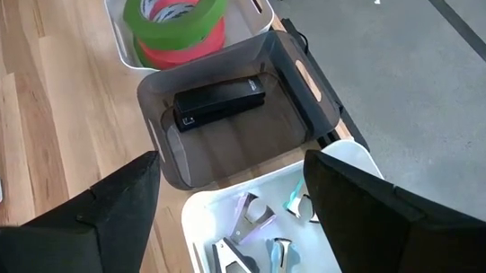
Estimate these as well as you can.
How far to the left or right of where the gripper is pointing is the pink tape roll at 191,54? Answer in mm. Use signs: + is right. -33
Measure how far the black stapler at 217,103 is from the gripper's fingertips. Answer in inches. 9.8
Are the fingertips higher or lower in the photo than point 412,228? higher
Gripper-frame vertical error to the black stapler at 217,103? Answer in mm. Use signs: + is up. -60
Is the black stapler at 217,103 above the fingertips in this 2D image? yes
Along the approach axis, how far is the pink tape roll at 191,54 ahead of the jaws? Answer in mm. 271
